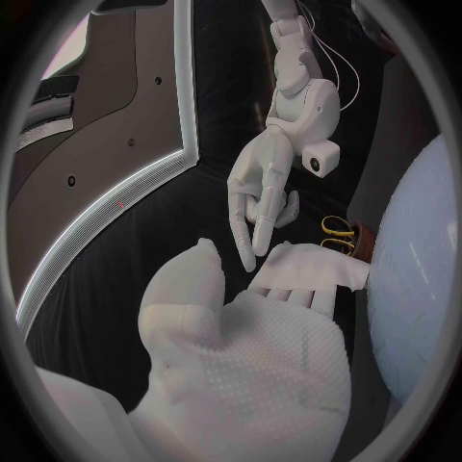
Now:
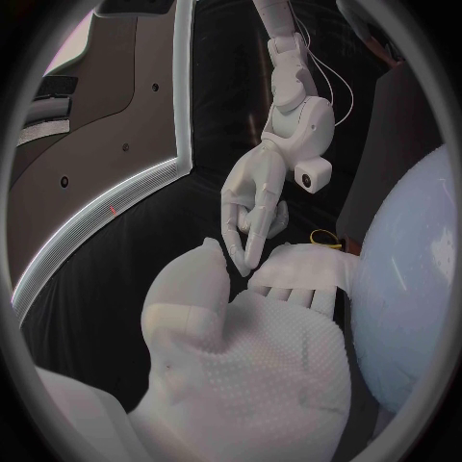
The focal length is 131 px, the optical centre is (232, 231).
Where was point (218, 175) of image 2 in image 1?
[226, 165]
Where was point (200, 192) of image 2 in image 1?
[208, 183]
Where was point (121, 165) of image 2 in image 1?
[127, 160]
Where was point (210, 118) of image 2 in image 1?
[215, 108]
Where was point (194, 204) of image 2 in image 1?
[202, 195]
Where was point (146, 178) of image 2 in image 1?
[153, 172]
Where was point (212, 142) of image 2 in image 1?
[218, 132]
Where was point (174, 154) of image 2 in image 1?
[180, 146]
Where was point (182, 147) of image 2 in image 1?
[188, 139]
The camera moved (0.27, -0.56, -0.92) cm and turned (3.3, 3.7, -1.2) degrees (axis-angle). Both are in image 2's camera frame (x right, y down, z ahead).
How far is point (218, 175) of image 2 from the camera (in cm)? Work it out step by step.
Match in image 1: (226, 165)
Lens distortion: too large to triangulate
Depth by eye ≈ 137.4 cm
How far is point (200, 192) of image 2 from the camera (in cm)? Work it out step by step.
Match in image 1: (208, 183)
Lens distortion: too large to triangulate
Depth by eye ≈ 117.4 cm
